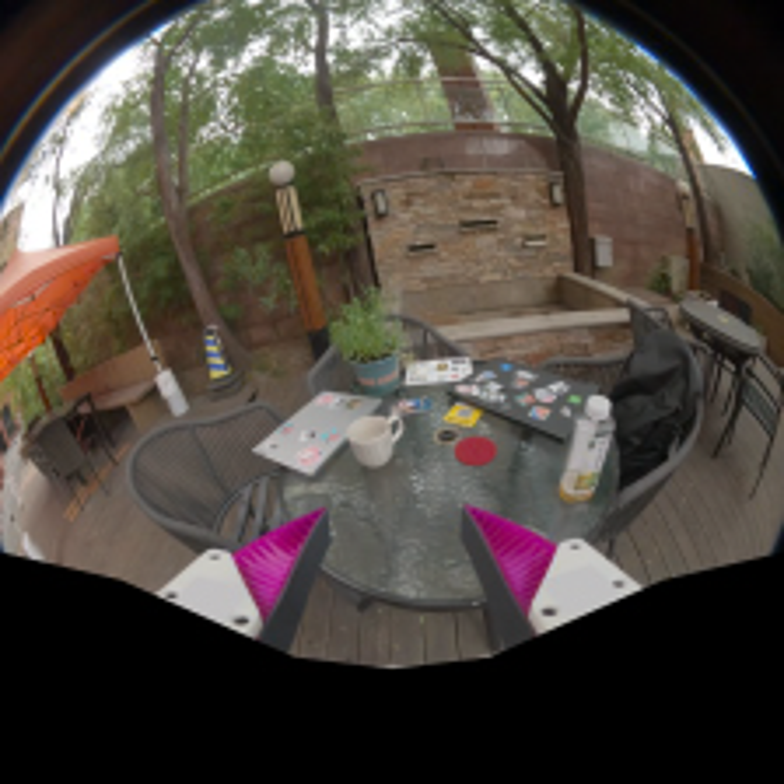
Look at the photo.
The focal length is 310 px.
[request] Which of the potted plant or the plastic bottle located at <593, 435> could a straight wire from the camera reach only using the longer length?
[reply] the potted plant
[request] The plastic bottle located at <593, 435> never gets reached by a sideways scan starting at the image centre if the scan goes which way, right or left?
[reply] left
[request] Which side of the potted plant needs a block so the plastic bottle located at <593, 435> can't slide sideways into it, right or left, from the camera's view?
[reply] right
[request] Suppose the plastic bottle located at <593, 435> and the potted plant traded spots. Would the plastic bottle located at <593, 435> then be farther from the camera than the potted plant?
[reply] yes
